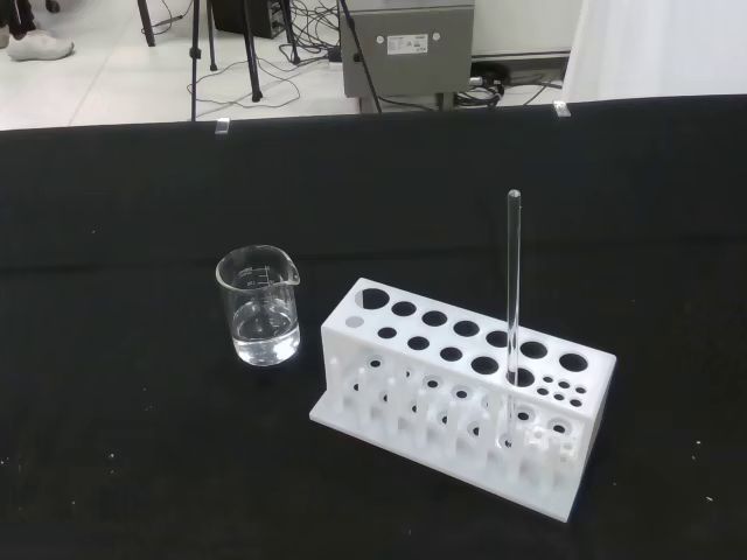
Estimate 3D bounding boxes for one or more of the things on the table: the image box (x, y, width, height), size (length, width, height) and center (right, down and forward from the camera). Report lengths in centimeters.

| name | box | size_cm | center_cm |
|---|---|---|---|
| white test tube rack | [310, 279, 306, 243] | [22.7, 9.9, 9.2] | [6.8, 9.3, 59.2] |
| glass beaker | [216, 245, 84, 121] | [7.0, 6.8, 9.7] | [-10.5, 2.7, 67.3] |

